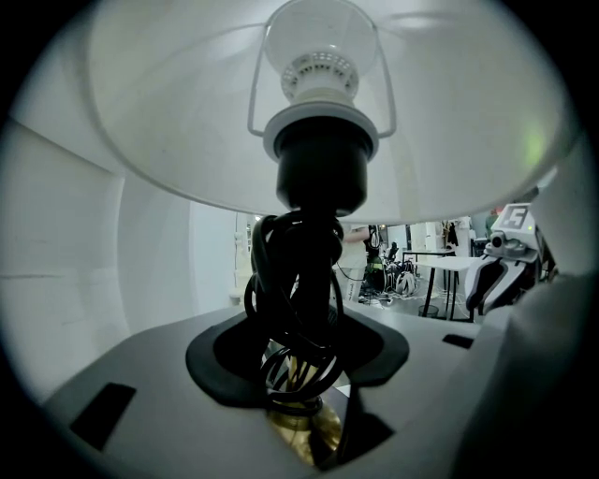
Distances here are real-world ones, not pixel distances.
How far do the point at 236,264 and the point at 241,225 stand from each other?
0.327 meters

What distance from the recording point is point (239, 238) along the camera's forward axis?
1.113 m

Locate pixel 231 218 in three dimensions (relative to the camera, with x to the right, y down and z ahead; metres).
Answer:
(-0.517, -0.151, 1.013)

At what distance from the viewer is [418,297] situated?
2.073 meters

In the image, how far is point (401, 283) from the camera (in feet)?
7.709

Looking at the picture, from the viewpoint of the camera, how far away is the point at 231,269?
38.60 inches

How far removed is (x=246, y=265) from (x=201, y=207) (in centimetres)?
69.7

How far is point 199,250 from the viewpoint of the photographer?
579mm

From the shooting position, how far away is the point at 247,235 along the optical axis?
1.193 m

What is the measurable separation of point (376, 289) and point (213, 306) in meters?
3.157

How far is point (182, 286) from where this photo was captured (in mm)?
201

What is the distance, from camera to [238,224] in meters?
1.140

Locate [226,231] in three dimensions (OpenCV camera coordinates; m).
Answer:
(-0.506, -0.046, 0.909)

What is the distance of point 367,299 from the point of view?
2.430 meters

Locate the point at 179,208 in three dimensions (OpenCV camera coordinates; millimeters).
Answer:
(-215, -54, 205)
